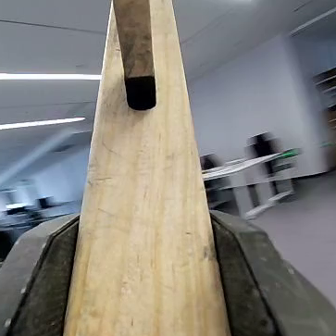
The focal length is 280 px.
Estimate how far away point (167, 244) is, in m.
0.08
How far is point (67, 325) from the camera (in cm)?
7.1
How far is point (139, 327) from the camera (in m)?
0.07
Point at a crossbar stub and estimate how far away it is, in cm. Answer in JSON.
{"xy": [130, 19], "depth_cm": 9.5}
